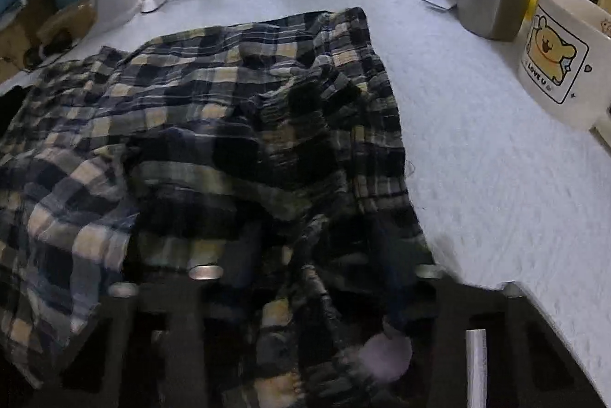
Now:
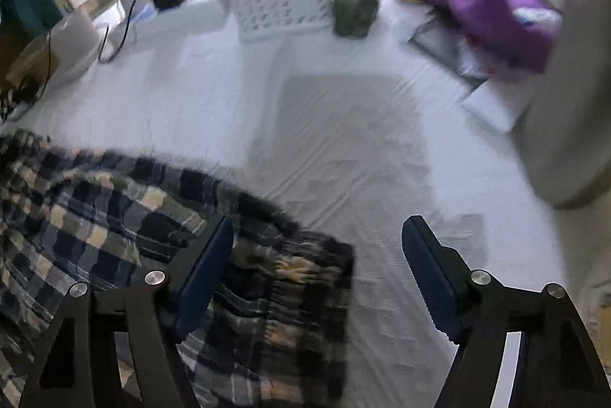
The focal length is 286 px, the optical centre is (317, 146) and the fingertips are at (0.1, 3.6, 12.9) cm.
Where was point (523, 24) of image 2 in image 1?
out of view
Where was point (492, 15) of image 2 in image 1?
out of view
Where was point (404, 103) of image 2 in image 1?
[386, 3]
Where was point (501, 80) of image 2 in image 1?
out of view
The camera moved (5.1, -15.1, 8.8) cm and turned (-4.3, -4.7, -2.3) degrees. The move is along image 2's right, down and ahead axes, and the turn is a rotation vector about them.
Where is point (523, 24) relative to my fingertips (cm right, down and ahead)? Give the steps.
In image 1: out of view, so can't triangulate
Depth by eye ≈ 14.5 cm
Right of the camera ≈ 14.3 cm
Down from the camera ≈ -8.4 cm
From the fingertips = (right, down, depth) - fingertips = (14.3, -8.4, 14.5) - (0.1, 3.6, 12.9) = (14.2, -12.0, 1.6) cm
Would closing now pinch that exact spot? no
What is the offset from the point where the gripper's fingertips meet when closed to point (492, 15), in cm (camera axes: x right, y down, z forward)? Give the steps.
In image 1: out of view, so can't triangulate
Depth by eye ≈ 15.2 cm
Right of the camera ≈ 11.9 cm
Down from the camera ≈ -8.9 cm
From the fingertips = (right, down, depth) - fingertips = (11.9, -8.9, 15.2) - (0.1, 3.6, 12.9) = (11.8, -12.5, 2.3) cm
Would closing now pinch that exact spot? no
